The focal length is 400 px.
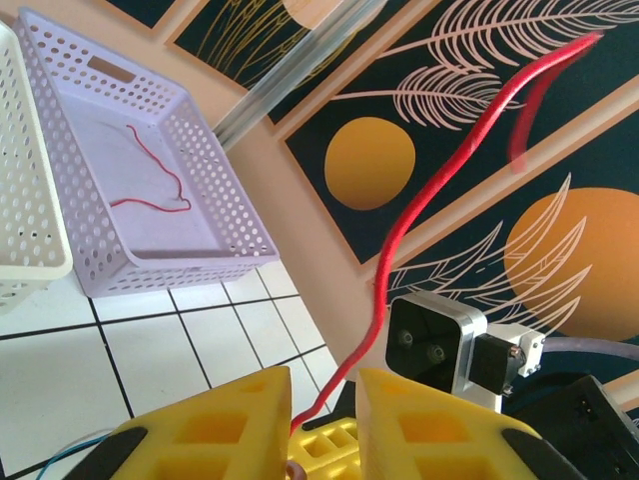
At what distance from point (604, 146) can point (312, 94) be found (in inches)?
20.31

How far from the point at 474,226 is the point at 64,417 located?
60.4 cm

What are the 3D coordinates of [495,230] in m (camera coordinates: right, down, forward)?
(0.292, -0.019, 0.645)

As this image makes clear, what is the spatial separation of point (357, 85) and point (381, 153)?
14.6 centimetres

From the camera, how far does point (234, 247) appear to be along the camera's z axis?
0.592m

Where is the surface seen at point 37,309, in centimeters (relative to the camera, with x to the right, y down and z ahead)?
(-24.0, 5.7, 33.4)

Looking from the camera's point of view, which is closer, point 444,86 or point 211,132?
point 211,132

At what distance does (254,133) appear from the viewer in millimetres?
861

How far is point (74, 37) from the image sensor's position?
0.475 m

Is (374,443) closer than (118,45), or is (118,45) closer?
(374,443)

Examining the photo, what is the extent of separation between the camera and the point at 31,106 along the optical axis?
34.8 cm

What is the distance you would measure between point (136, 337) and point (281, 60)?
2.022 feet

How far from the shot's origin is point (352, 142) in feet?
2.498

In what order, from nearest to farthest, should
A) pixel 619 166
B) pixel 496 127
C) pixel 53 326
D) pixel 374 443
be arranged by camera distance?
pixel 374 443
pixel 53 326
pixel 619 166
pixel 496 127

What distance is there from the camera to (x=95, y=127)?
1.735 ft

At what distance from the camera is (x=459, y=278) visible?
2.189 ft

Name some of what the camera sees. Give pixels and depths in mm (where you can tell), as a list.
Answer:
- red cable (425, 194)
- lilac basket (211, 150): 619 mm

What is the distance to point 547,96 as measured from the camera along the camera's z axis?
616 millimetres
